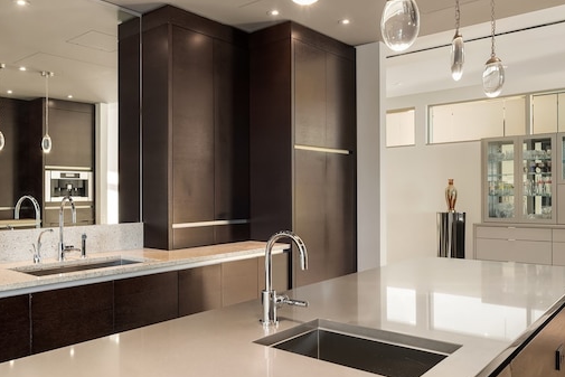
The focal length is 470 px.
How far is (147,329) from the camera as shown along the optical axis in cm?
146

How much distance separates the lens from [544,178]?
20.1 ft

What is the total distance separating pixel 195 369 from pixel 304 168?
3.05 meters

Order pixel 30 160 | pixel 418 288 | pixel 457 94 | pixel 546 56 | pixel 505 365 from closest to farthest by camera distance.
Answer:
pixel 505 365 → pixel 418 288 → pixel 30 160 → pixel 546 56 → pixel 457 94

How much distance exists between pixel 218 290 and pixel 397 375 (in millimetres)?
2058

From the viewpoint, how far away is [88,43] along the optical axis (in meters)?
3.46

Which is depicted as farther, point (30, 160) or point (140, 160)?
point (140, 160)

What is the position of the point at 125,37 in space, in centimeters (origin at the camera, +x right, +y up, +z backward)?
(-122, 118, -363)

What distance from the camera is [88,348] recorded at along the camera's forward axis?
4.16ft

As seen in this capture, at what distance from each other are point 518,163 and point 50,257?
5.62 m

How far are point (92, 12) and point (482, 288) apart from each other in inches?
122

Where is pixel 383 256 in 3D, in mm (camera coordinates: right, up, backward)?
(969, -660, -4659)

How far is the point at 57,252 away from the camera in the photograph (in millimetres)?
3130

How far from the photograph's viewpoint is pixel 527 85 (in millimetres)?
6444

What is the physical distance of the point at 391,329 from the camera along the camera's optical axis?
1504 mm

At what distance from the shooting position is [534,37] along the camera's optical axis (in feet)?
16.5

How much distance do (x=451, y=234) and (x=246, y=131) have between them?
12.5 feet

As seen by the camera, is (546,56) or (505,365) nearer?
(505,365)

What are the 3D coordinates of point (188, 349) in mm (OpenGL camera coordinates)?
(-256, -438, -1282)

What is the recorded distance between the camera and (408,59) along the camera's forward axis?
5.77 metres

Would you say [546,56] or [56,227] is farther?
[546,56]

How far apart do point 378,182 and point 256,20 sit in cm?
188

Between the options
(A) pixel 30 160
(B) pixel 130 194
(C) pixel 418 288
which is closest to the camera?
(C) pixel 418 288
